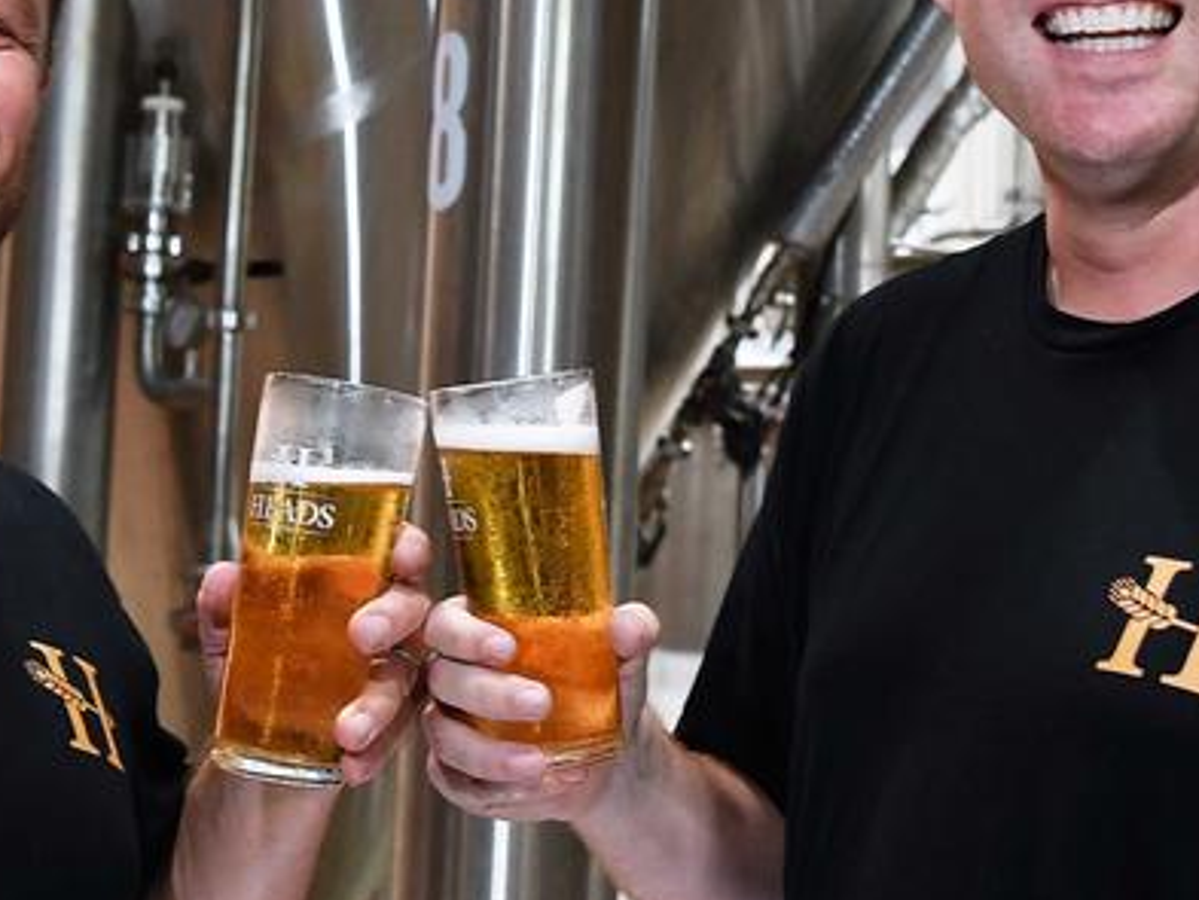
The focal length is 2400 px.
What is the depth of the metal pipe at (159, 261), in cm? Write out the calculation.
Edge pixels: (152, 86), (176, 405)
Real span ≈ 36.8 cm
Apparent span = √((176 − 152)² + (405 − 86)²) = 320 px
Depth = focal length × real span ÷ apparent span = 2400 × 36.8 ÷ 320 = 276.0 cm
